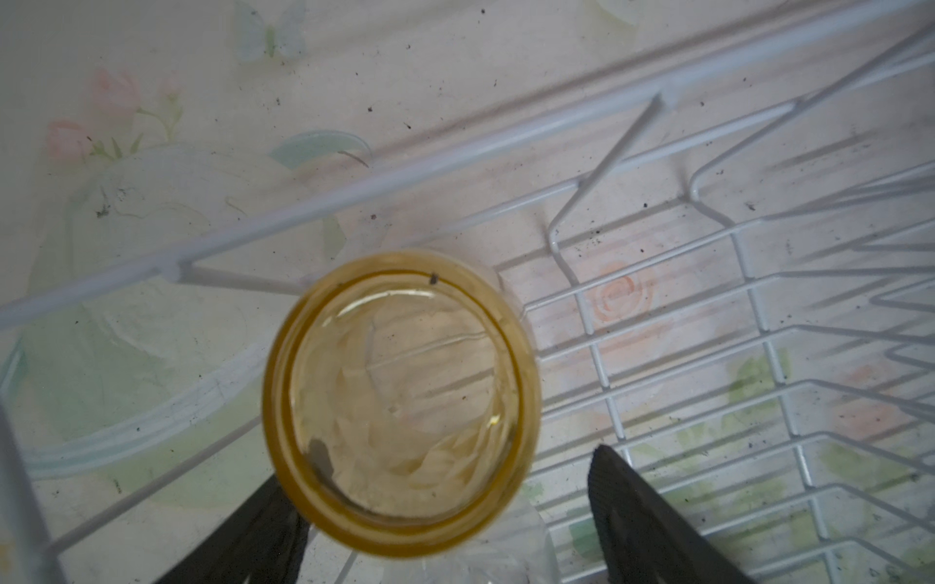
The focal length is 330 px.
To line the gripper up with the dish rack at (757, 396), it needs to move 171 mm right.
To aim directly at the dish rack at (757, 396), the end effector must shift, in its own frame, down.
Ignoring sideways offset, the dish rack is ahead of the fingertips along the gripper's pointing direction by 74 mm.
